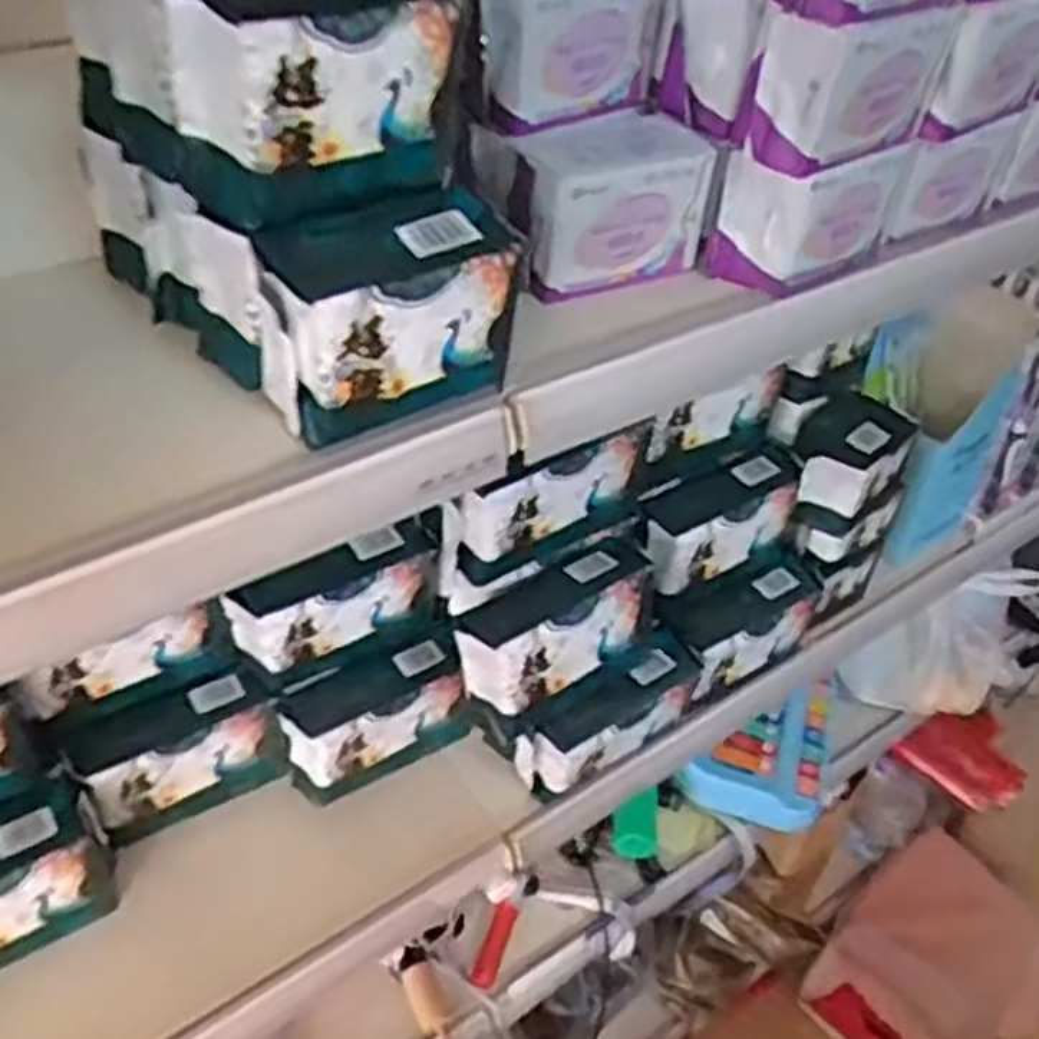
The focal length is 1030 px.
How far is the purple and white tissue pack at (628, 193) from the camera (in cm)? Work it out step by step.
Edge pixels: (515, 150), (716, 150)
Real size ≈ 11.8 cm
Size in the image = 716 - 515 = 201 px
Depth = focal length · real size / size in the image = 1030 · 11.8 / 201 = 60.5 cm
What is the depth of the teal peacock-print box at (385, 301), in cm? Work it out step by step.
Edge pixels: (271, 309), (519, 247)
Real size ≈ 11.9 cm
Size in the image = √((519 - 271)² + (309 - 247)²) = 256 px
Depth = focal length · real size / size in the image = 1030 · 11.9 / 256 = 47.9 cm
